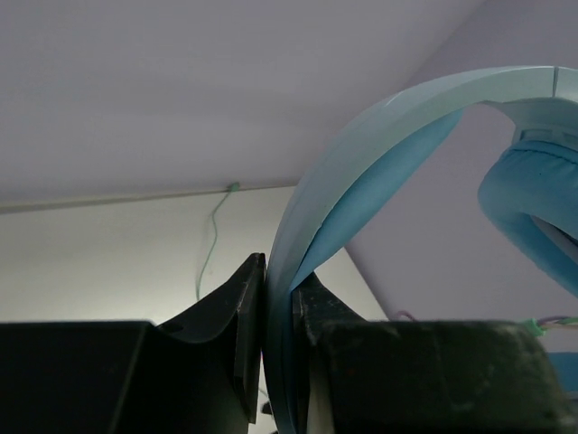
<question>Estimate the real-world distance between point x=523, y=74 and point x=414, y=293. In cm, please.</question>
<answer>Somewhere around 90 cm.</answer>
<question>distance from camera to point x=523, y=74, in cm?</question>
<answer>About 11 cm.</answer>
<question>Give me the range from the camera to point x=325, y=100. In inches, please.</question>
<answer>It's 31 in away.</answer>
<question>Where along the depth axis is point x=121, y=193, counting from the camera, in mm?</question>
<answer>Point x=121, y=193 sits about 707 mm away.</answer>
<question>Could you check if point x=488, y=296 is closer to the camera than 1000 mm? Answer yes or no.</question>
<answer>yes</answer>
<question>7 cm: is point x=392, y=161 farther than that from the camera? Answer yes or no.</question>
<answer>yes</answer>
